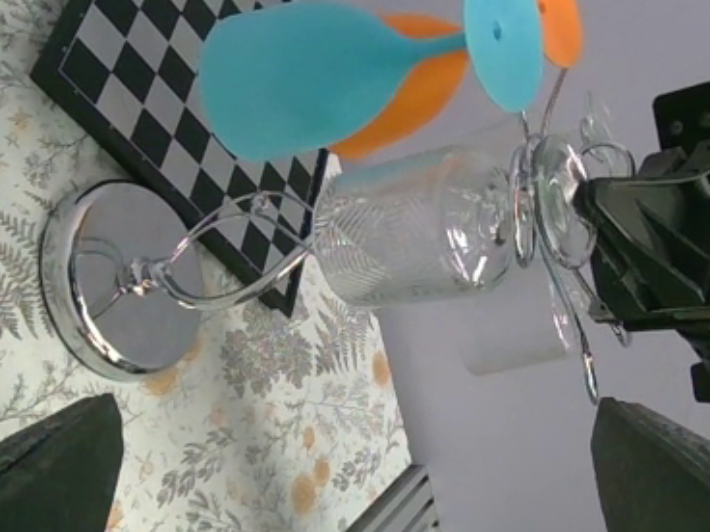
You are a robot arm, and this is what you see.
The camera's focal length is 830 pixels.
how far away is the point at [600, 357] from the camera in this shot 0.884 m
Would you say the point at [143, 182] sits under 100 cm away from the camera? yes
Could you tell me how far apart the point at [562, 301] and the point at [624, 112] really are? 0.521 m
